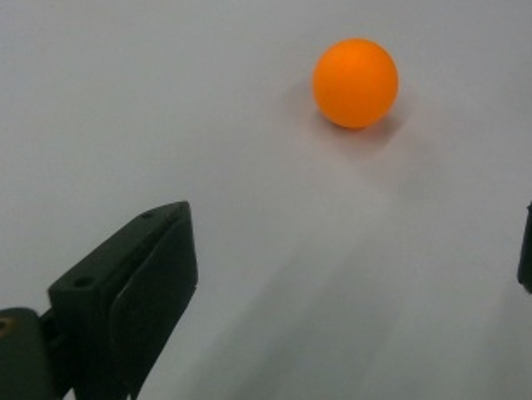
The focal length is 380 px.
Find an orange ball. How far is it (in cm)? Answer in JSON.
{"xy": [353, 77], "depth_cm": 15.9}
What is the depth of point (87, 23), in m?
0.23
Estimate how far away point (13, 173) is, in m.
0.16
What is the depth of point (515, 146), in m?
0.19
